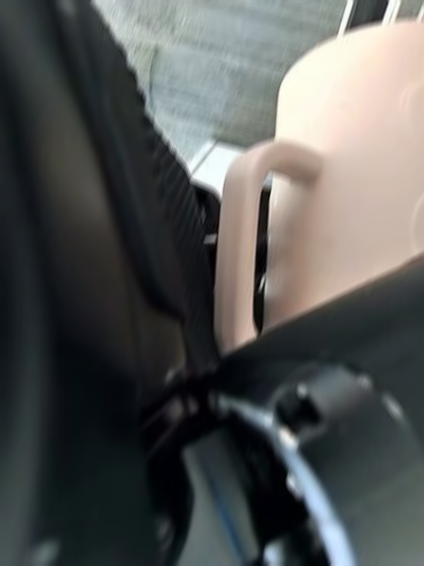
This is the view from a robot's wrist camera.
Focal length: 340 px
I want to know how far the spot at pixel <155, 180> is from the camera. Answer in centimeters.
6.5 cm

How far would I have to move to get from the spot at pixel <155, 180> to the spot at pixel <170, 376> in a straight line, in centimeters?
3.5 cm

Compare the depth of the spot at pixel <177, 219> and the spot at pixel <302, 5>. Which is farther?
the spot at pixel <302, 5>

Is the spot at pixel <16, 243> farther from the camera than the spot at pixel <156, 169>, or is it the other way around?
the spot at pixel <156, 169>

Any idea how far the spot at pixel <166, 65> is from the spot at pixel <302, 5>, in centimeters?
26.9 cm

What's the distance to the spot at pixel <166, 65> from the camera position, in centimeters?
70.9 cm

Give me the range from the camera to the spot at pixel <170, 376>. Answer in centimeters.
6.0 cm

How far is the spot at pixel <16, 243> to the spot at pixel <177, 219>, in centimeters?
3.3 cm

